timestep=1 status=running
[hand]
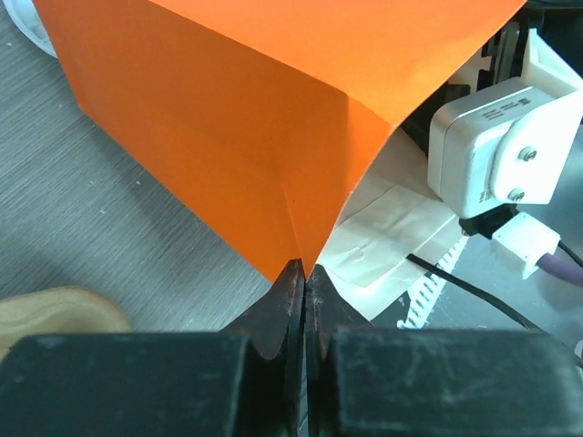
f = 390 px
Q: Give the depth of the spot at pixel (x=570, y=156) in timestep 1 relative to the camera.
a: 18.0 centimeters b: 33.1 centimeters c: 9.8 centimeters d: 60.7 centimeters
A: d: 60.7 centimeters
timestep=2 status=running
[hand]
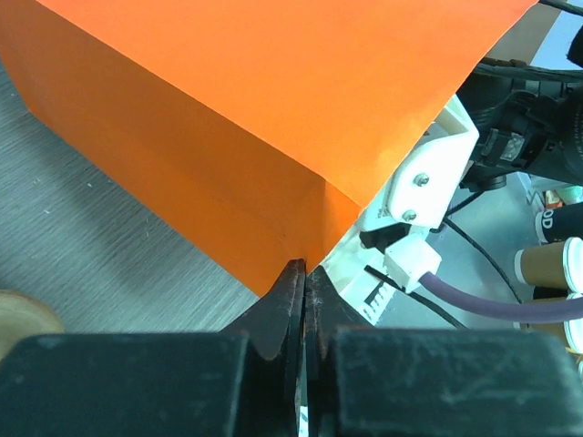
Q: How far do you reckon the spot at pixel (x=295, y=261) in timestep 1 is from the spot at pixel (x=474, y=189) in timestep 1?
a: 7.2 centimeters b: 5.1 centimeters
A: a: 7.2 centimeters
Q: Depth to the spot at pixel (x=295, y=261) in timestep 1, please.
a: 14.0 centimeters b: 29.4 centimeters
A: a: 14.0 centimeters
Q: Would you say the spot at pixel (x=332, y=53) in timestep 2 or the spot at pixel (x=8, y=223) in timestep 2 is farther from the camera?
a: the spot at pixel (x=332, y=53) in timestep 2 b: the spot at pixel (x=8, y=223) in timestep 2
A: b: the spot at pixel (x=8, y=223) in timestep 2
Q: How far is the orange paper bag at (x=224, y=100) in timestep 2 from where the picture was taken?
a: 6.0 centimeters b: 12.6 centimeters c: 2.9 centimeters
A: b: 12.6 centimeters
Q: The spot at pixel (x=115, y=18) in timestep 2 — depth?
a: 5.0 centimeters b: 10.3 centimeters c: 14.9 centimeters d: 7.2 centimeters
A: c: 14.9 centimeters
